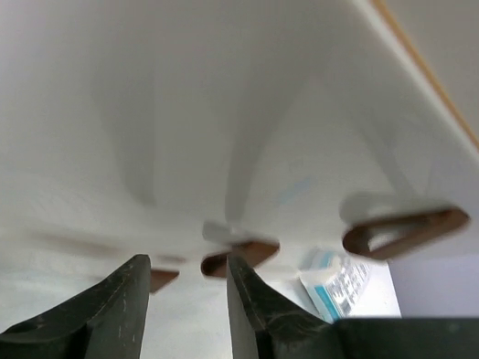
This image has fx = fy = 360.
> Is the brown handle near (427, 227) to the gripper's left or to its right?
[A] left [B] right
B
